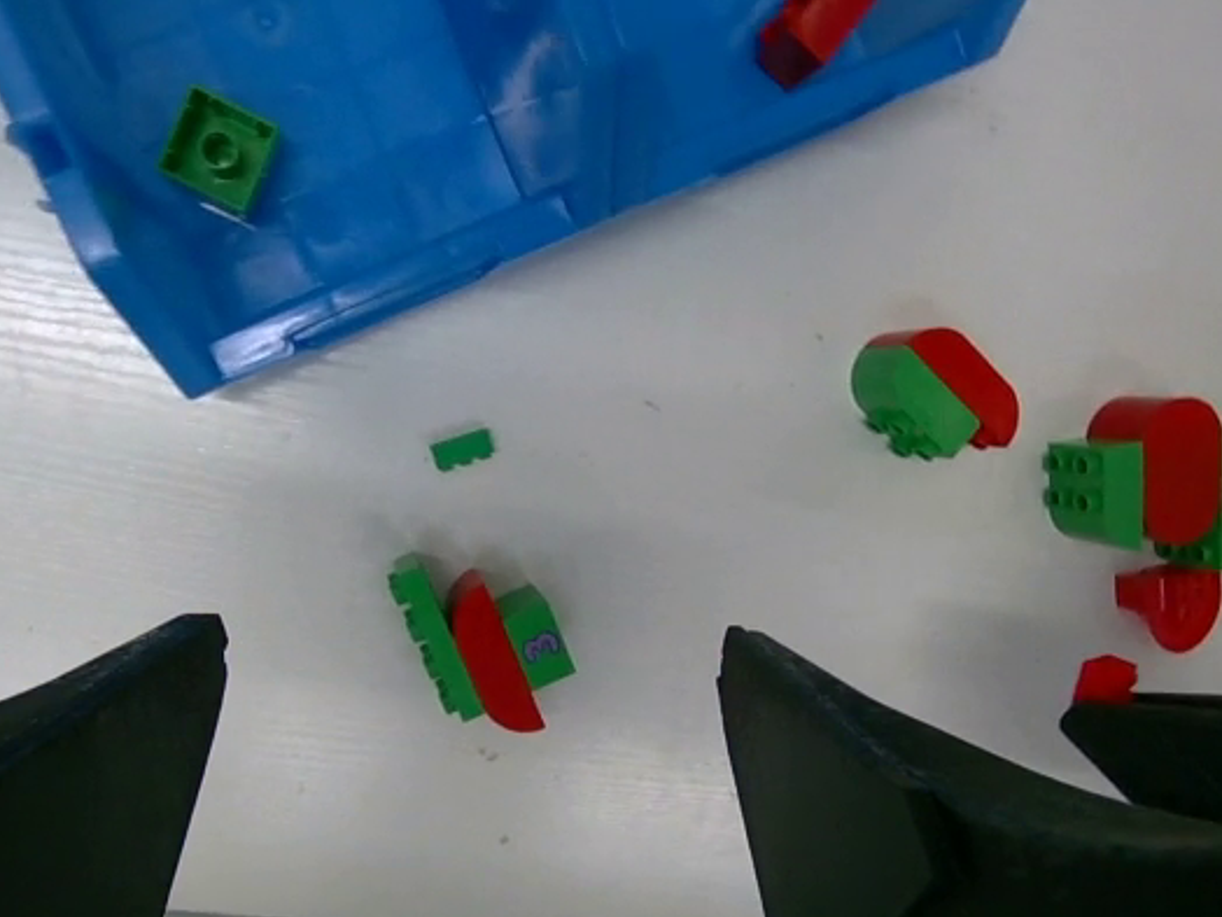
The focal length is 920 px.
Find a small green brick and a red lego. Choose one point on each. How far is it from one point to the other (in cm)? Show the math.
Small green brick: pixel (1097, 479), depth ≈ 38.3 cm
Red lego: pixel (1181, 432), depth ≈ 38.1 cm
Offset across the image ≈ 3.9 cm
Depth offset = 38.3 - 38.1 = 0.2 cm
Total distance = √(offset across the image² + depth offset²) = √(3.9² + 0.2²) = 3.9 cm
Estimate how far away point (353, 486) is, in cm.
36.0
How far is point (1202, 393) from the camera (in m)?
0.415
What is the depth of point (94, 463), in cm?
34.3
